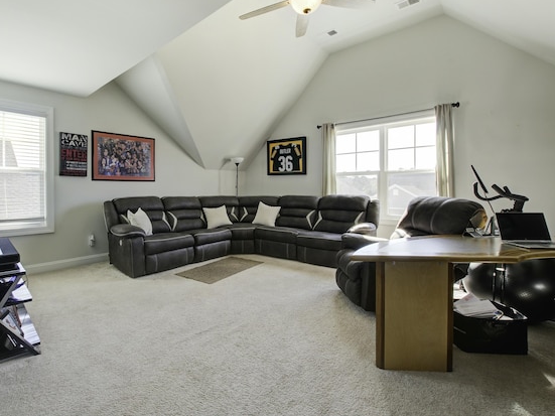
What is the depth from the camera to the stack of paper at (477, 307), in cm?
212.5
